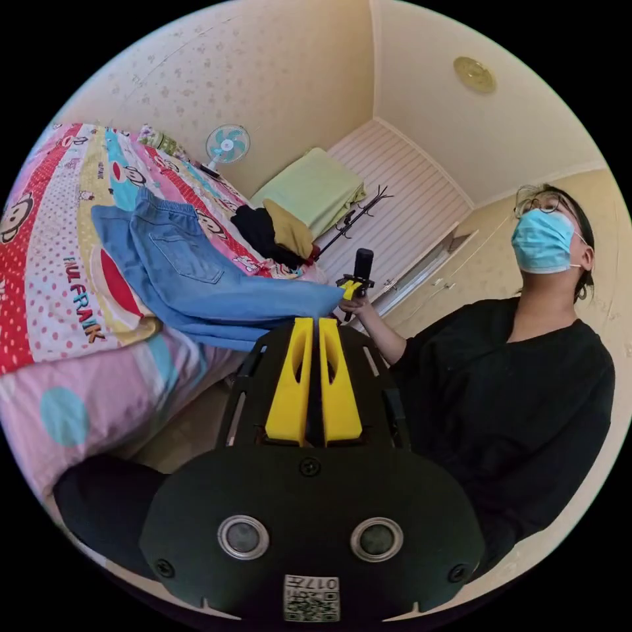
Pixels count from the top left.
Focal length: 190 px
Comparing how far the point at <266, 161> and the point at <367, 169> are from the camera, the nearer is the point at <266, 161>.
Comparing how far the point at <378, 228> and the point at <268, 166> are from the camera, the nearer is the point at <268, 166>.
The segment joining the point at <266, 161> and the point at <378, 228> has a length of 1.67 metres.
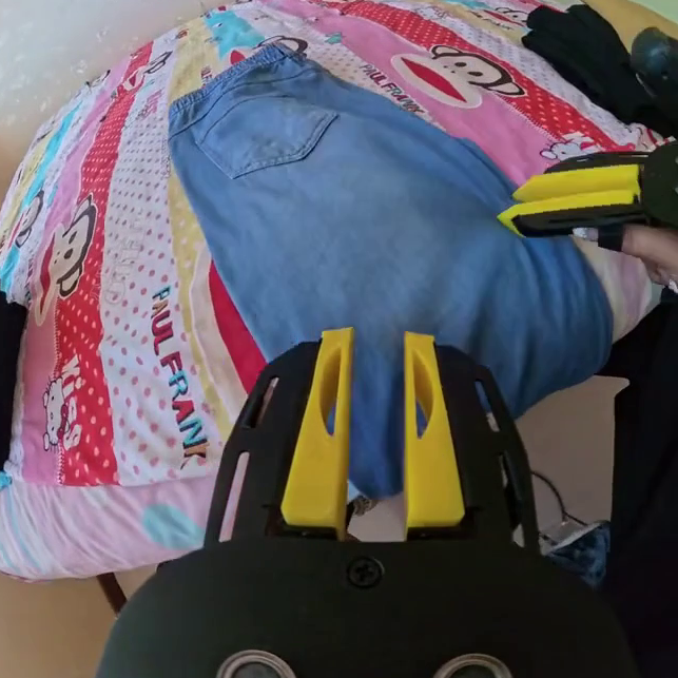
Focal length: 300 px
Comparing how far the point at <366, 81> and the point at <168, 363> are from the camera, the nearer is the point at <168, 363>.
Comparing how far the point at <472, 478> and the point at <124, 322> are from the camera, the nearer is the point at <472, 478>.
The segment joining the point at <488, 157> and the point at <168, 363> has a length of 0.40 metres.
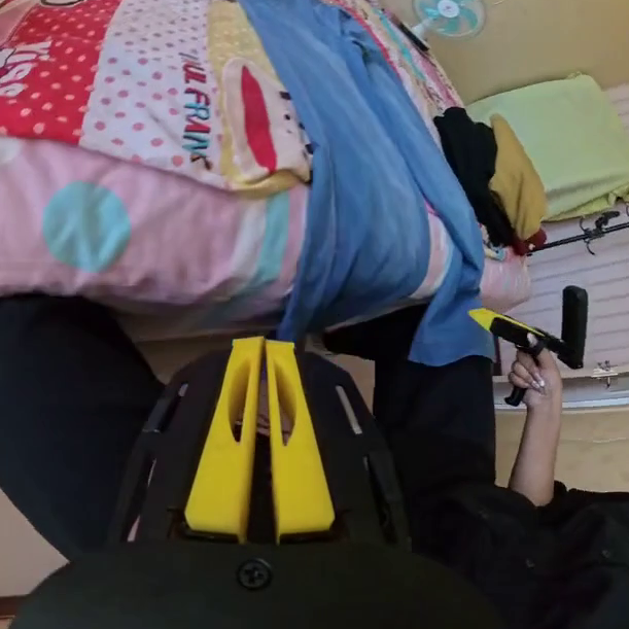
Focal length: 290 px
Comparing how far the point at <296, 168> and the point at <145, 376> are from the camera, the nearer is the point at <145, 376>.
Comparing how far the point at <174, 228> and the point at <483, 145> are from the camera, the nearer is the point at <174, 228>.
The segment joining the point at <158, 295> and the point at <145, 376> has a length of 0.08 metres.
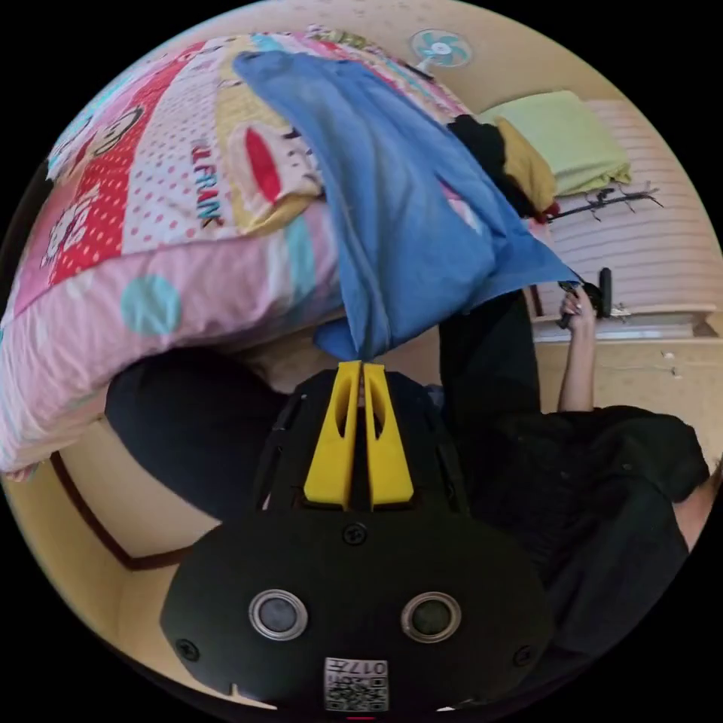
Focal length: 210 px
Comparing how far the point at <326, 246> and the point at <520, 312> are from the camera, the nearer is the point at <326, 246>.
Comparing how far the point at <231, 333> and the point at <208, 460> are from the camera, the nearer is the point at <208, 460>.
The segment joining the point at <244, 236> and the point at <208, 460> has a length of 0.24 metres.
